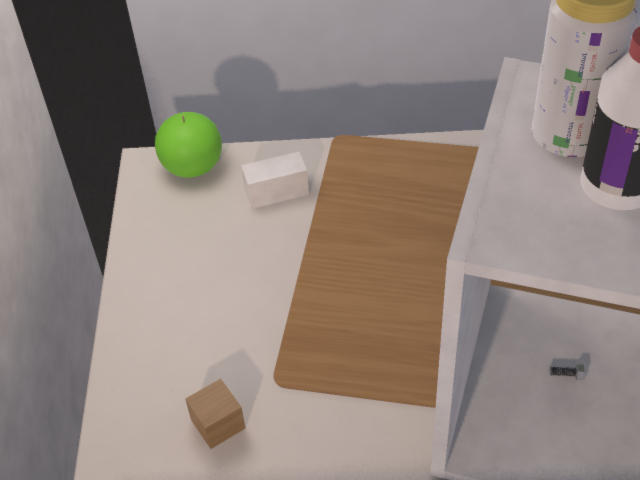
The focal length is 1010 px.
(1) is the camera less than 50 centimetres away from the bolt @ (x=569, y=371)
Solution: no
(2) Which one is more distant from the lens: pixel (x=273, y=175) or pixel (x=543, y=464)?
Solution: pixel (x=273, y=175)
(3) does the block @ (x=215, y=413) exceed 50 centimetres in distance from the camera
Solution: yes
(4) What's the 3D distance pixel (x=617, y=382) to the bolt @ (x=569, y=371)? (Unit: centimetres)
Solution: 5.1 centimetres
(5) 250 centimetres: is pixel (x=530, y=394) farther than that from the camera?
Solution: no
